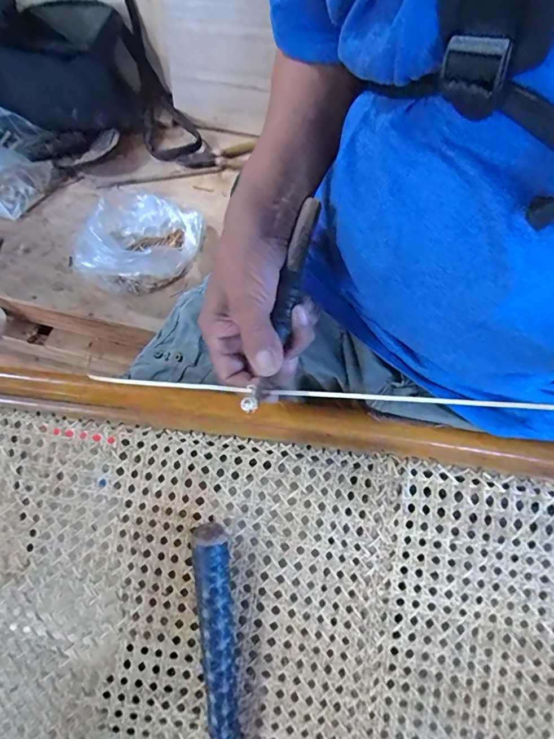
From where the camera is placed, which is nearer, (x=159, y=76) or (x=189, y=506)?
(x=189, y=506)

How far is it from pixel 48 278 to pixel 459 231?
50.2cm

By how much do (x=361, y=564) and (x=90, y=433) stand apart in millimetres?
266

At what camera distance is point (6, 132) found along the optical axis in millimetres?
578

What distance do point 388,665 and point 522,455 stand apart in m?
0.21

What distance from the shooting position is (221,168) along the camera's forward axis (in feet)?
2.01

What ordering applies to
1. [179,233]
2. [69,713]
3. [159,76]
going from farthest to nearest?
1. [159,76]
2. [179,233]
3. [69,713]

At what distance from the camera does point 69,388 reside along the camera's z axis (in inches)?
14.89

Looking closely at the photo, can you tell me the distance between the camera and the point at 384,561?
1.135ft

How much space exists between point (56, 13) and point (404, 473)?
0.79m

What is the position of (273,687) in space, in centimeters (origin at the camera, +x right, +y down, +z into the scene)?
(-0.3, 26.6, 34.1)

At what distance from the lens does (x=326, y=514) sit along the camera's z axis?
1.155 feet

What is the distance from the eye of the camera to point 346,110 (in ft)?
1.03

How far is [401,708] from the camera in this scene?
1.095 feet

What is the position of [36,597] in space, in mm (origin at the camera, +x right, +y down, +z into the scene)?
(-209, 198, 354)

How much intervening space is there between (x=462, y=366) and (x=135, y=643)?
1.154 ft

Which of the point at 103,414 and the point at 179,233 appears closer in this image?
the point at 103,414

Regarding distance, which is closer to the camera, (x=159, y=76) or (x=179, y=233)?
(x=179, y=233)

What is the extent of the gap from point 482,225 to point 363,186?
0.268ft

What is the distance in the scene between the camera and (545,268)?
22.6cm

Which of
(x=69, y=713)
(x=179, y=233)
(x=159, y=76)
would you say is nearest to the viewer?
(x=69, y=713)

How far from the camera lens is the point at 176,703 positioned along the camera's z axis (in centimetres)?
34.3

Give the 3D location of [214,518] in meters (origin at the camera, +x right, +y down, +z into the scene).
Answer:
(-0.055, 0.131, 0.358)
